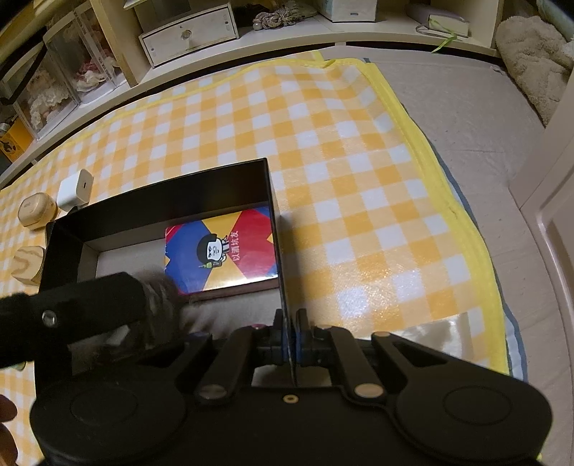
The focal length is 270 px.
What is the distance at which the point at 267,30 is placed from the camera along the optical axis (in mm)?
371

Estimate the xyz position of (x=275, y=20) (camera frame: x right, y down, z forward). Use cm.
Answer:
(-3.3, -42.2, 35.7)

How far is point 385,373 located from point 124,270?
0.762 feet

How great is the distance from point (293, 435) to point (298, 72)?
0.335 meters

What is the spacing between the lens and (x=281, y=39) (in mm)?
333

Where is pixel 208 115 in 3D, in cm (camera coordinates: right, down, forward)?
(-9.8, -15.4, 27.1)

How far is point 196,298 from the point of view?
184mm

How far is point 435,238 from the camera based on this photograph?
17.4 centimetres

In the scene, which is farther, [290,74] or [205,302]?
[290,74]

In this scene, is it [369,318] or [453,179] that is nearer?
[369,318]

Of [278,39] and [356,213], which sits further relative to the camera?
[278,39]

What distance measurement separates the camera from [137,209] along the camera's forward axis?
18.1 centimetres

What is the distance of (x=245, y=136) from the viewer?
0.827 feet

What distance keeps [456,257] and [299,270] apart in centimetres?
11.4

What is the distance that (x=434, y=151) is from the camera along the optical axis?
235mm

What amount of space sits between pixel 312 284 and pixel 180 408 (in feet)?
0.478

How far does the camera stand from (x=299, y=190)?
222mm
